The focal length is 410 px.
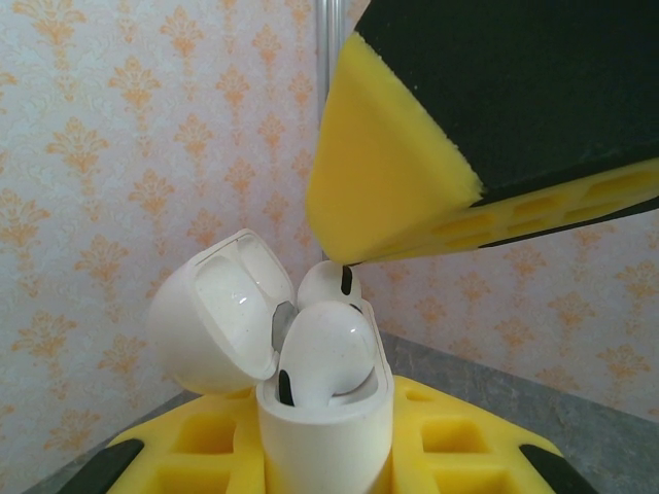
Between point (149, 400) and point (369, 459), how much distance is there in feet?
1.837

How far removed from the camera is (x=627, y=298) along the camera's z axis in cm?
53.5

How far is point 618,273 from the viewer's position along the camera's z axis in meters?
0.534

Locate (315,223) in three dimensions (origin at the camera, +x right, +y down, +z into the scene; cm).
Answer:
(-0.2, -0.5, 8.4)

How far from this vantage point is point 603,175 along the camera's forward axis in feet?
0.164

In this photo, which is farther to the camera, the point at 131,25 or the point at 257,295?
the point at 131,25

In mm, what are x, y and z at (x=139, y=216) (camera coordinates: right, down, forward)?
(-220, -37, 479)

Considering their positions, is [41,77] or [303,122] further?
[303,122]

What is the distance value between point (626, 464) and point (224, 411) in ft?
1.809

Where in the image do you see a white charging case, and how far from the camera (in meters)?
(324, 432), 0.052 meters

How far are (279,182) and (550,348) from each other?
0.495 m

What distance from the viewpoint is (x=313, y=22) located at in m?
0.655

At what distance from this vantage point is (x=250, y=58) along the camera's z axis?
1.864 feet

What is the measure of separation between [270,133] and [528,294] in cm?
46.5

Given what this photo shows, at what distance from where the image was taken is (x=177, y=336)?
0.052 metres

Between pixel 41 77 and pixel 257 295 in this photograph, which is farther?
pixel 41 77

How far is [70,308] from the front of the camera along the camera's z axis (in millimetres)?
434

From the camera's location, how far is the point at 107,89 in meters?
0.424
